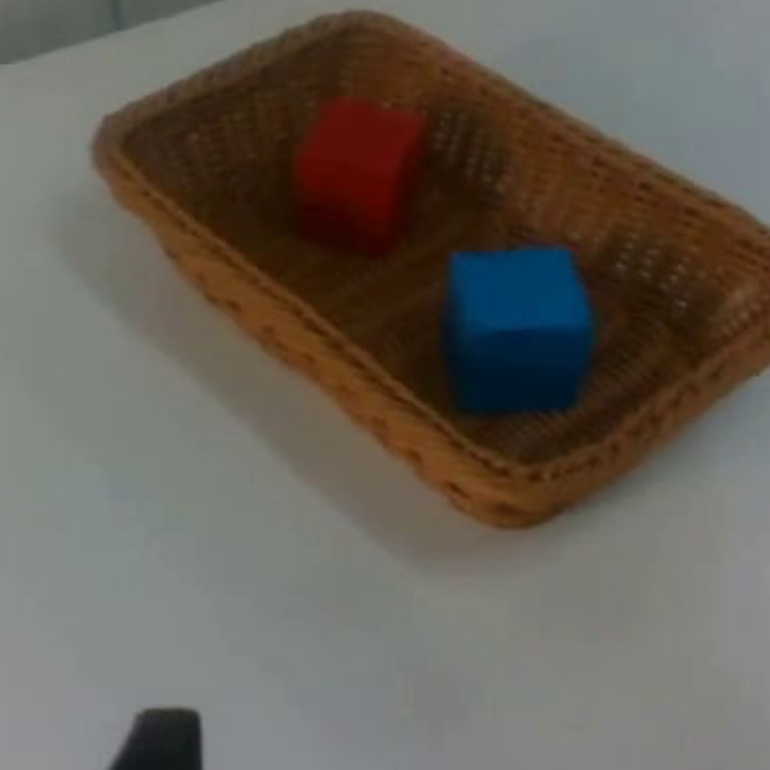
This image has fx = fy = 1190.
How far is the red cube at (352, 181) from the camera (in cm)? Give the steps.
True size: about 6.7 cm
Endpoints: (337, 244), (372, 104)
Size in the image = sqrt((372 - 337)^2 + (244 - 104)^2) = 144 px
Distance from the camera = focal length * true size / size in the image = 1190 * 6.7 / 144 = 55.4 cm
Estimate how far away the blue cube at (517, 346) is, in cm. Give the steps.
True size: about 6.7 cm
Endpoints: (513, 253), (521, 411)
Size in the image = sqrt((521 - 513)^2 + (411 - 253)^2) = 158 px
Distance from the camera = focal length * true size / size in the image = 1190 * 6.7 / 158 = 50.5 cm
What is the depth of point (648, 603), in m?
0.47
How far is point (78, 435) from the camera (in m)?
0.53
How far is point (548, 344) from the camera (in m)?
0.49
